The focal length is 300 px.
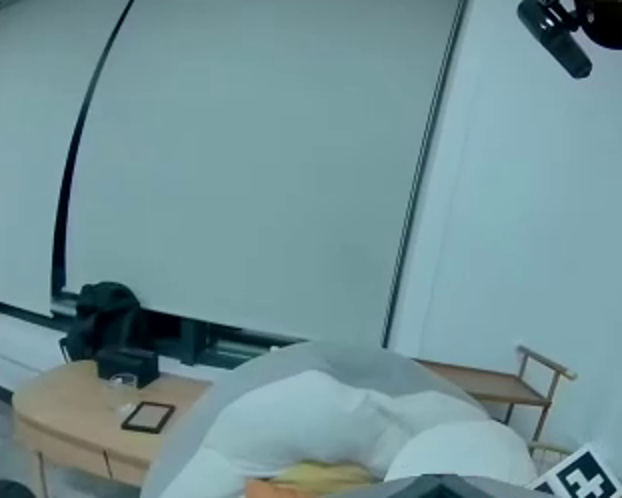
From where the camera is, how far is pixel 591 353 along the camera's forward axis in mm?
882

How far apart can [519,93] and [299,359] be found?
1.330 m

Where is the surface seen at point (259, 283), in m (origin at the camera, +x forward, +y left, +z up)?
(1.358, 0.224, -0.141)

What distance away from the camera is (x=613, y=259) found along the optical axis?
0.892m

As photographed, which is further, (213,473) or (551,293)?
(551,293)

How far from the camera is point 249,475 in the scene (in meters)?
0.481

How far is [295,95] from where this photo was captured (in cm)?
137.7

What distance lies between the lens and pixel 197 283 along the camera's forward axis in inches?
55.83

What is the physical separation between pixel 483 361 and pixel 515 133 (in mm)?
969

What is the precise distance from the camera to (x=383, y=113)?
1.300m

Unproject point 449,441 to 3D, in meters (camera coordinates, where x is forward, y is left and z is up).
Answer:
(0.360, -0.191, -0.290)

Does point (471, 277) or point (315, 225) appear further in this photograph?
point (315, 225)

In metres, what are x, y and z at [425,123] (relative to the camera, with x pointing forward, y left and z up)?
(1.263, -0.458, 0.573)

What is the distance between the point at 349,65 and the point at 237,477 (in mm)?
1530

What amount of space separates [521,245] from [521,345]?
425 mm

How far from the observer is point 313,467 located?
0.487 meters

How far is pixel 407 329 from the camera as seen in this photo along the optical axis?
42.28 inches

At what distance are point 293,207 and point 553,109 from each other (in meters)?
1.200

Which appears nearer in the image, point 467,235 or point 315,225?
point 467,235

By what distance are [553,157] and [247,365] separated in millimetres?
1342

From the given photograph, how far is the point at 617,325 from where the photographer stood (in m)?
0.857
